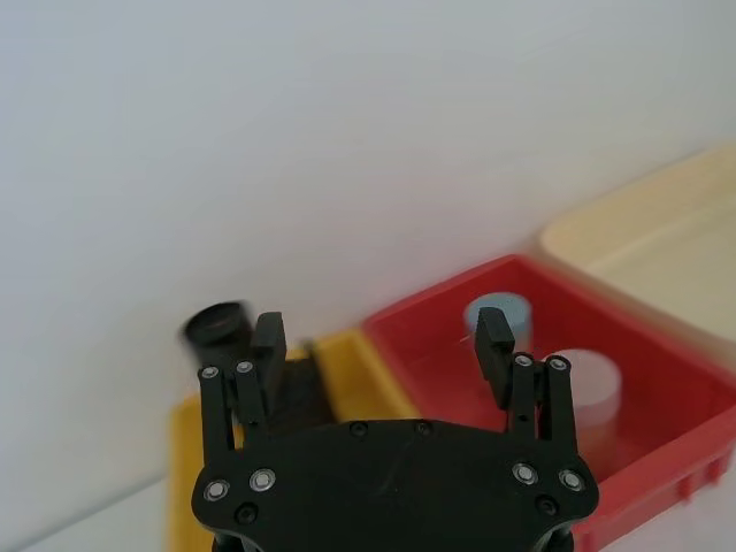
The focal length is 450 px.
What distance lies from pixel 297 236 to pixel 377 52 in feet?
0.52

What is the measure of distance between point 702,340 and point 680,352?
1.8cm

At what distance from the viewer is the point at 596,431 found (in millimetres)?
287

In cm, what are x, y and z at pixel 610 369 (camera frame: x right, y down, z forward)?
(15.8, 6.0, 29.2)

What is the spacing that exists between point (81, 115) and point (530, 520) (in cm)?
32.1

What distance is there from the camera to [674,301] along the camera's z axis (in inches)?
17.94

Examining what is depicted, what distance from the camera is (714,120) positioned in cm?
53.9

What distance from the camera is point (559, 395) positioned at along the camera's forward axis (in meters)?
0.14

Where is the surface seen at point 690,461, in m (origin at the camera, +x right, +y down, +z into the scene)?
(0.178, 0.101, 0.246)

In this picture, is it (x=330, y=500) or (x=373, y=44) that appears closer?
(x=330, y=500)

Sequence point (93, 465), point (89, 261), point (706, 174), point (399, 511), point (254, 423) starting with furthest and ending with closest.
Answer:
point (706, 174)
point (93, 465)
point (89, 261)
point (254, 423)
point (399, 511)

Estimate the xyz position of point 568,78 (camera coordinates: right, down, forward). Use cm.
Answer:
(19.8, -19.5, 44.1)

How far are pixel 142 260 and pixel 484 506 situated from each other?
301 millimetres

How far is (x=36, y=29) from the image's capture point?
258 mm

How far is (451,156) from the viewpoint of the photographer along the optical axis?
417 mm

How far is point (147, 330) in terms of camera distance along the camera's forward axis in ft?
1.15

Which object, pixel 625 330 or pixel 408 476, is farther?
pixel 625 330

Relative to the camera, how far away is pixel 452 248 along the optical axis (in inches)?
17.96

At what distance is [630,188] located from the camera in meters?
0.51

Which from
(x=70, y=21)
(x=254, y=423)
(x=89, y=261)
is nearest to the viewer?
(x=254, y=423)

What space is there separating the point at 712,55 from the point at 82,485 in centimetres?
77.3

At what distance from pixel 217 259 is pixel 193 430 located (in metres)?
0.16

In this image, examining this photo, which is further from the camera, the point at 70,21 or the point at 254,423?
the point at 70,21
